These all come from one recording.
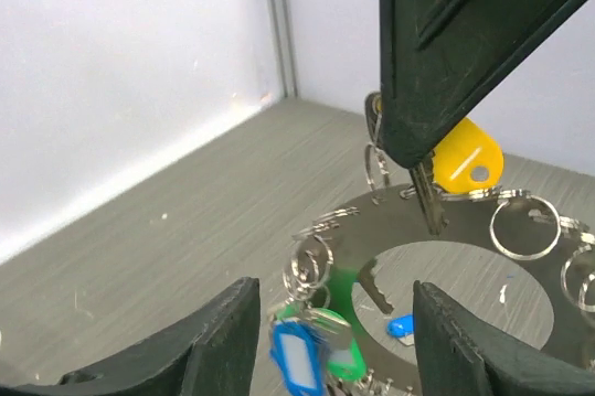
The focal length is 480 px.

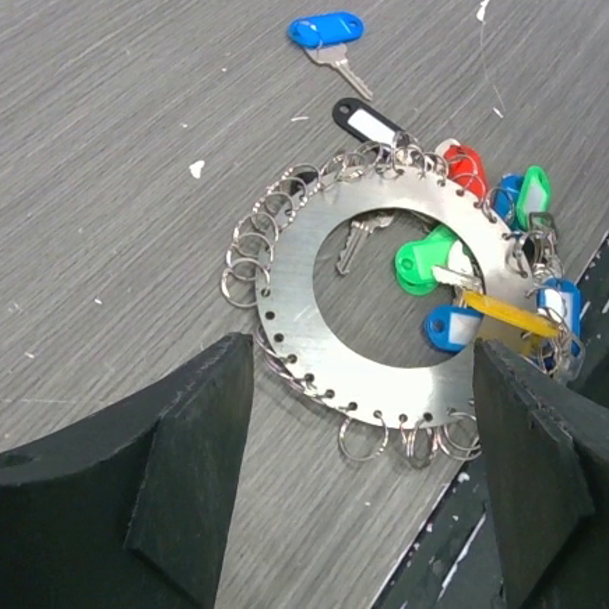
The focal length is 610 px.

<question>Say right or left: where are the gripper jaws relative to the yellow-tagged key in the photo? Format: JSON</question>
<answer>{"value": "left"}</answer>
